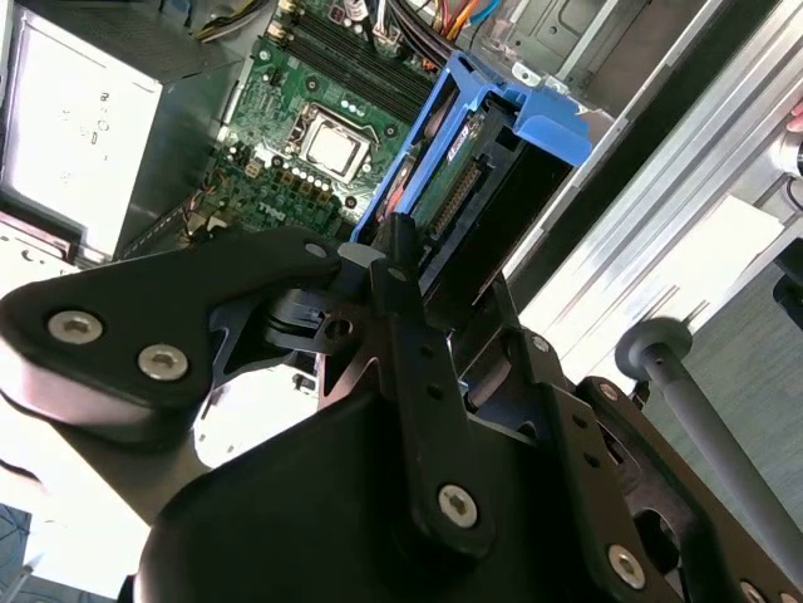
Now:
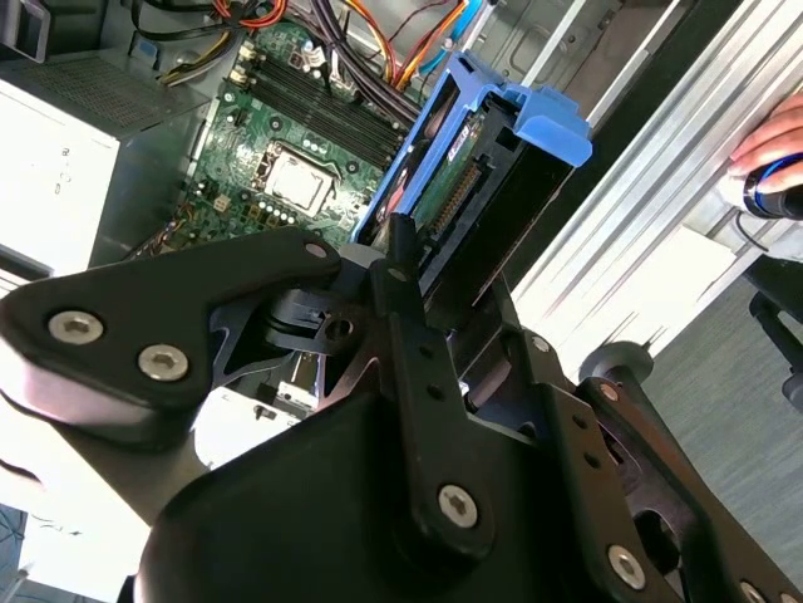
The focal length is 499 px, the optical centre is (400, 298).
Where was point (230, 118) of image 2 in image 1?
[265, 77]
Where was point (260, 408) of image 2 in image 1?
[300, 377]
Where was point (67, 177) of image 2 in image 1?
[104, 125]
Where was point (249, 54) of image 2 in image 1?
[288, 7]
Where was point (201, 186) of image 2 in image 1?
[232, 151]
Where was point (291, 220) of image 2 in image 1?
[325, 187]
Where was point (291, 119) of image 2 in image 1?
[329, 79]
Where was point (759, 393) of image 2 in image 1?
[773, 386]
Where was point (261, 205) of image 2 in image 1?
[294, 171]
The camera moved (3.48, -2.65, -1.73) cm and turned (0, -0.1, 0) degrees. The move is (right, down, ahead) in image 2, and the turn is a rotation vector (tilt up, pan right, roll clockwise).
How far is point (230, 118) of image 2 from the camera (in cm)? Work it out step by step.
Match in image 1: (265, 77)
Lens distortion: small
Without the rotation = (265, 77) rotated by (0, 0.1, 0) degrees = (266, 77)
Disparity in y = 77 − 118 = -41 px
Pixels from centre = 77 − 298 = -221 px
Depth = (focal length × move down − pixels from centre × move ahead) ÷ disparity = (499 × (-2.65) − (-221) × (-1.73)) ÷ (-41) = (-1322.35 − 382.33) ÷ (-41) = -1704.68 ÷ (-41) = 41.6 cm
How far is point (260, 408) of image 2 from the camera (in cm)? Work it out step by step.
Match in image 1: (300, 377)
Lens distortion: small
Without the rotation = (300, 377) rotated by (0, 0.1, 0) degrees = (301, 377)
Disparity in x = 301 − 260 = 41 px
Pixels from centre = 301 − 400 = -99 px
Depth = (focal length × move right − pixels from centre × move ahead) ÷ disparity = (499 × 3.48 − (-99) × (-1.73)) ÷ 41 = (1736.52 − 171.27) ÷ 41 = 1565.25 ÷ 41 = 38.2 cm
